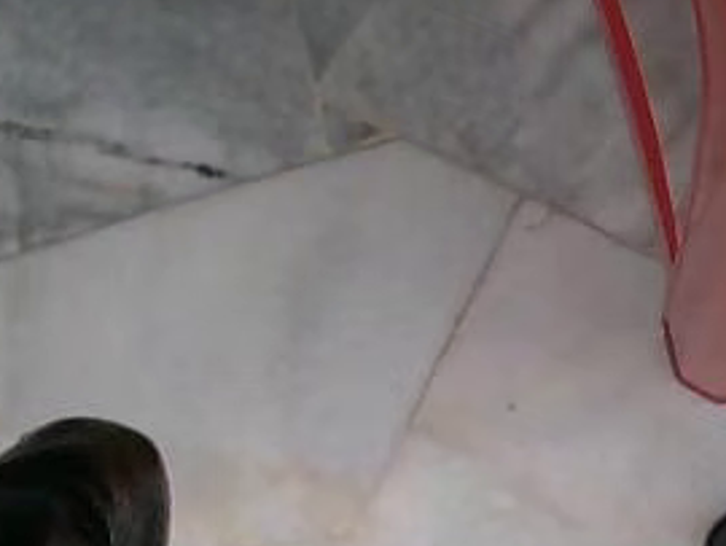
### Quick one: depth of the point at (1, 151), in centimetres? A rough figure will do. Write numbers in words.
Eighty-two centimetres.

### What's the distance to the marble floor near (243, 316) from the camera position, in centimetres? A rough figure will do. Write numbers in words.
Seventy-five centimetres.

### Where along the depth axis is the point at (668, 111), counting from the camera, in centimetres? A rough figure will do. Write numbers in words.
Sixty-eight centimetres.

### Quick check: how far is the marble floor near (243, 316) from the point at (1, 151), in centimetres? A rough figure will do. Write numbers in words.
Twenty-two centimetres.

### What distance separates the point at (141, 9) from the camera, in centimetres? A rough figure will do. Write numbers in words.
Seventy-nine centimetres.

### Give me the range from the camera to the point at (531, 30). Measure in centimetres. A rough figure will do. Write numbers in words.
Seventy-one centimetres.

